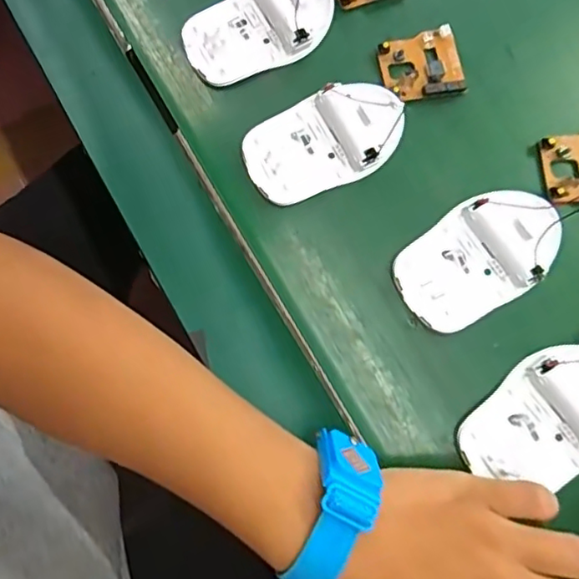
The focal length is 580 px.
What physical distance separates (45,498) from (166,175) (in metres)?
0.249

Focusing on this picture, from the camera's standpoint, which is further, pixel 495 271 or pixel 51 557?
pixel 51 557

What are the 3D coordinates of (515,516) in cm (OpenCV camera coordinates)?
(10.1, 10.1, 29.8)

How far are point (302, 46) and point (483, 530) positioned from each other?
276 millimetres

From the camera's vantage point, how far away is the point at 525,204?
34.2cm

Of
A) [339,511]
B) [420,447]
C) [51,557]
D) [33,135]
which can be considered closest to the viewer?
[339,511]

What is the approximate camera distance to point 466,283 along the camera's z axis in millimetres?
349

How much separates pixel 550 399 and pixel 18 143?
1157mm

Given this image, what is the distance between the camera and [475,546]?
0.948 ft

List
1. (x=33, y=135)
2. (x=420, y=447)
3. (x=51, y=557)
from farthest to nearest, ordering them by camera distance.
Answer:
1. (x=33, y=135)
2. (x=51, y=557)
3. (x=420, y=447)

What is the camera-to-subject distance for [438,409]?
342mm

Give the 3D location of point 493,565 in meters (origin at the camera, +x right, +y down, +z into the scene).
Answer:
(0.086, 0.117, 0.285)

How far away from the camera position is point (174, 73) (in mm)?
348

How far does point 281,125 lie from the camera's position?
0.346 metres

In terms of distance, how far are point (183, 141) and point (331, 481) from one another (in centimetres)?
20.7

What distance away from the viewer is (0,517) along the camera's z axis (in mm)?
392

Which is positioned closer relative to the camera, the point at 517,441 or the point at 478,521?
the point at 478,521

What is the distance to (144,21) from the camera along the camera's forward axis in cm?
34.6

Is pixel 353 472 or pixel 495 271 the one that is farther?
pixel 495 271

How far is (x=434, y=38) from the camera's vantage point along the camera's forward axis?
363mm

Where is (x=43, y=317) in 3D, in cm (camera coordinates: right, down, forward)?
(-12.1, 1.4, 27.3)

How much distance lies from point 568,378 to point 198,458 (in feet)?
0.652

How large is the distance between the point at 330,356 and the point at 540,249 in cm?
13.1
